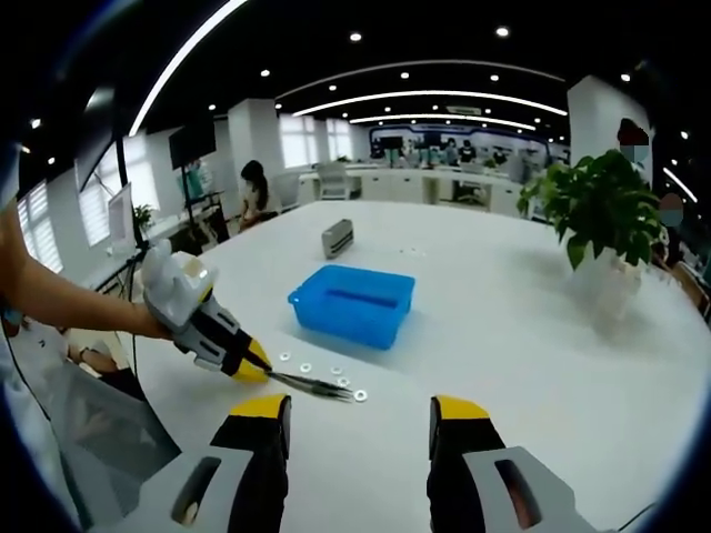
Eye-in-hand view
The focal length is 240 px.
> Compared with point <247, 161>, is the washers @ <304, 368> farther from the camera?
no
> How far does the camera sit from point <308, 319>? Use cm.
34.8 cm.
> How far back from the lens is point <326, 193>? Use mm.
About 3111 mm.
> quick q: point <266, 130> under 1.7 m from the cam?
no
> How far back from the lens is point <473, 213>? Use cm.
It's roughly 88.7 cm from the lens.
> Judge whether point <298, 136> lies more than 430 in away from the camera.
no
